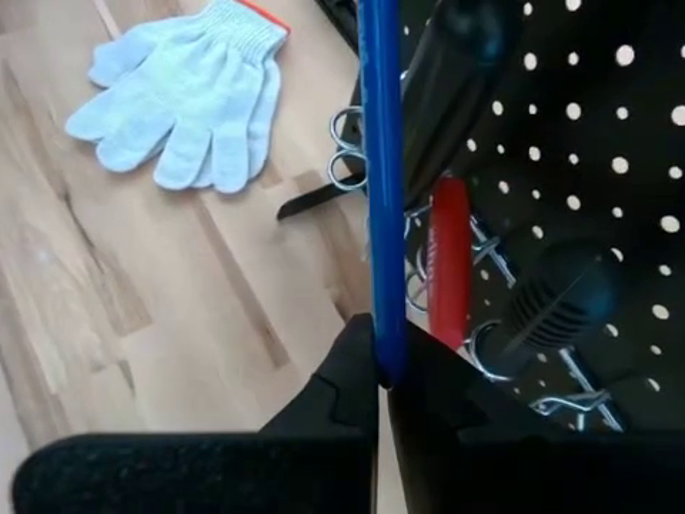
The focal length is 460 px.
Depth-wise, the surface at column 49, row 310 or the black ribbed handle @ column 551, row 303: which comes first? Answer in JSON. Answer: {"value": "black ribbed handle @ column 551, row 303"}
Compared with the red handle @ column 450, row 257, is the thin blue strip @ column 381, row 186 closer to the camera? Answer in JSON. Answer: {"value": true}
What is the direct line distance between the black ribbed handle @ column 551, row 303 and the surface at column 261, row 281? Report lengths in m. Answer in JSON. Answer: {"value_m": 0.219}
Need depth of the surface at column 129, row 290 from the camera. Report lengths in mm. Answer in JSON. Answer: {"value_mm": 299}
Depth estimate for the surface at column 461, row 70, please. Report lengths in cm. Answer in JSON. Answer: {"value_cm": 14.2}
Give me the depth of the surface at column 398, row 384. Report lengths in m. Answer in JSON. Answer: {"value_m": 0.084}
